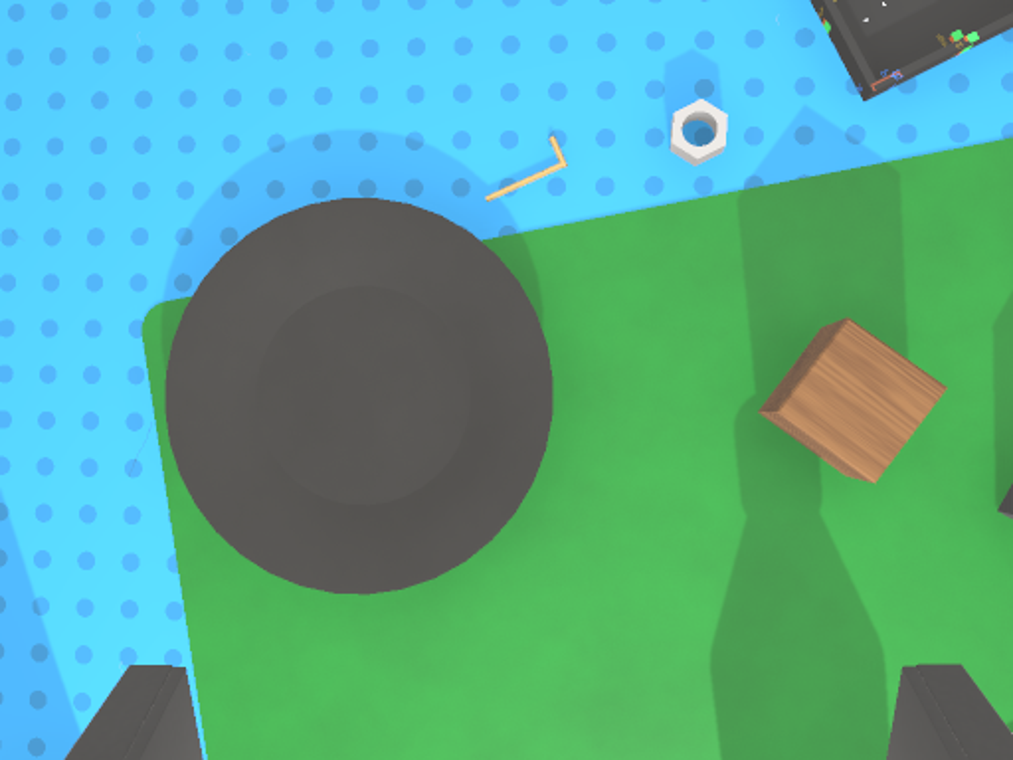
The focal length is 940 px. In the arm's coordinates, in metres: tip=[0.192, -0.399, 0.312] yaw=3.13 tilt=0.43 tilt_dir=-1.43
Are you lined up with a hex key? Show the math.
Hex key: at (533, 177)
Going straight down, the gripper lands at: (585, 493)
Error right in the picture ≈ -0.025 m
Error up in the picture ≈ 0.158 m
Picture right, in the arm's axes = (cos(yaw), sin(yaw)) = (cos(3.13), sin(3.13)) = (-1.000, 0.012)
Picture up, in the arm's axes = (-sin(yaw), cos(yaw)) = (-0.012, -1.000)
Move = error right × picture right + error up × picture up = -0.025 × (-1.000, 0.012) + 0.158 × (-0.012, -1.000) = (0.023, -0.158) m
New position = tip + move = (0.192, -0.399) + (0.023, -0.158) = (0.215, -0.557) m
Length of the move = √(0.023² + (-0.158)²) = 0.160 m
Lined up (within 0.02 m)? 0.160 ≥ 0.02, so no
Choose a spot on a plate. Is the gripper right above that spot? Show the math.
Plate: at (359, 396)
Going straight down, the gripper lands at: (585, 493)
Error right in the picture ≈ -0.114 m
Error up in the picture ≈ 0.049 m
Picture right, in the arm's axes = (cos(yaw), sin(yaw)) = (cos(3.13), sin(3.13)) = (-1.000, 0.012)
Picture up, in the arm's axes = (-sin(yaw), cos(yaw)) = (-0.012, -1.000)
Move = error right × picture right + error up × picture up = -0.114 × (-1.000, 0.012) + 0.049 × (-0.012, -1.000) = (0.113, -0.050) m
New position = tip + move = (0.192, -0.399) + (0.113, -0.050) = (0.305, -0.449) m
Length of the move = √(0.113² + (-0.050)²) = 0.124 m
Lined up (within 0.02 m)? 0.124 ≥ 0.02, so no
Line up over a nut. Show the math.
Nut: at (705, 115)
Going straight down, the gripper lands at: (585, 493)
Error right in the picture ≈ 0.060 m
Error up in the picture ≈ 0.184 m
Picture right, in the arm's axes = (cos(yaw), sin(yaw)) = (cos(3.13), sin(3.13)) = (-1.000, 0.012)
Picture up, in the arm's axes = (-sin(yaw), cos(yaw)) = (-0.012, -1.000)
Move = error right × picture right + error up × picture up = 0.060 × (-1.000, 0.012) + 0.184 × (-0.012, -1.000) = (-0.062, -0.183) m
New position = tip + move = (0.192, -0.399) + (-0.062, -0.183) = (0.130, -0.582) m
Length of the move = √((-0.062)² + (-0.183)²) = 0.193 m
Lined up before the move (within 0.02 m)? 0.193 ≥ 0.02, so no
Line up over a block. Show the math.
Block: at (851, 400)
Going straight down, the gripper lands at: (585, 493)
Error right in the picture ≈ 0.115 m
Error up in the picture ≈ 0.044 m
Picture right, in the arm's axes = (cos(yaw), sin(yaw)) = (cos(3.13), sin(3.13)) = (-1.000, 0.012)
Picture up, in the arm's axes = (-sin(yaw), cos(yaw)) = (-0.012, -1.000)
Move = error right × picture right + error up × picture up = 0.115 × (-1.000, 0.012) + 0.044 × (-0.012, -1.000) = (-0.116, -0.043) m
New position = tip + move = (0.192, -0.399) + (-0.116, -0.043) = (0.076, -0.442) m
Length of the move = √((-0.116)² + (-0.043)²) = 0.124 m
Lined up before the move (within 0.02 m)? 0.124 ≥ 0.02, so no
